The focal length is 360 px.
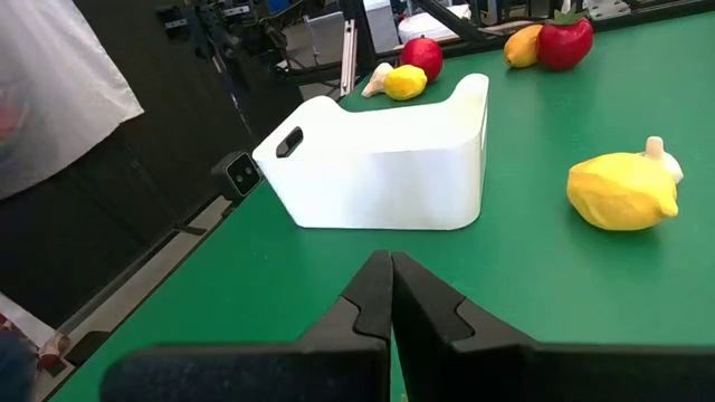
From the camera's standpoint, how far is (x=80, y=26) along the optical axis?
1.686m

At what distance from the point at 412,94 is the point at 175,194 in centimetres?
209.2

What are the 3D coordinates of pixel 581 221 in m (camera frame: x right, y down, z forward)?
(0.160, 0.014, 0.260)

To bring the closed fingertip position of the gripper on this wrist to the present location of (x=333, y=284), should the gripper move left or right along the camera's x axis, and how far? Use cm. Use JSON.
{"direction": "left", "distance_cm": 3.1}

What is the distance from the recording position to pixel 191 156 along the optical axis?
2.331m

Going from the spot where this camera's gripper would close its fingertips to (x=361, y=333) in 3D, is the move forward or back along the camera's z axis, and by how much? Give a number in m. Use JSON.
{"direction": "back", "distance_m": 0.049}

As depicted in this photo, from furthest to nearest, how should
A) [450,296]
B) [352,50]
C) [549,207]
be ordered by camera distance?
[352,50]
[549,207]
[450,296]

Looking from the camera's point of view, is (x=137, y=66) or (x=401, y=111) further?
(x=137, y=66)

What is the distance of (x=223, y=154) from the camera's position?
2555 mm

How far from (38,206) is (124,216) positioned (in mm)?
380

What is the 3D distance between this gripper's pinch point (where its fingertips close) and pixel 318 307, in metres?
0.170

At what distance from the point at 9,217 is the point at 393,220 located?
1.979 metres

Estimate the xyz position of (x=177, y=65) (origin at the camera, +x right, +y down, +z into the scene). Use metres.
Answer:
(-1.124, -0.846, 2.220)

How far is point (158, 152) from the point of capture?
213.3cm

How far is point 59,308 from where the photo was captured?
171.2 cm

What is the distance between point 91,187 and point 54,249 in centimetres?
33.6

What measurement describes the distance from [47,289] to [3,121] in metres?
0.764

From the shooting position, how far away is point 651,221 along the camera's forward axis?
0.710 ft

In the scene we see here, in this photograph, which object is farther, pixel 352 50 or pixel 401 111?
pixel 352 50

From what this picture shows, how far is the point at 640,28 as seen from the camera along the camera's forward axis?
1.751 ft

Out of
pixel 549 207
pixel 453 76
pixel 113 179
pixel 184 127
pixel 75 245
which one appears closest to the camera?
pixel 549 207

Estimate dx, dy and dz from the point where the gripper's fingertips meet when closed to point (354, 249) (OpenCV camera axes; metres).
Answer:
(-0.015, 0.021, 0.196)

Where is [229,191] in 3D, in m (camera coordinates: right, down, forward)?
(-0.153, -0.013, 0.428)

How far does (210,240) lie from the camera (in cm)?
38.0

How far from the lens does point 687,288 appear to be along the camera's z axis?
199mm

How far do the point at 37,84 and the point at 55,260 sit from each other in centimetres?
79.8

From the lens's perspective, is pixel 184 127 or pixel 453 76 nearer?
pixel 453 76
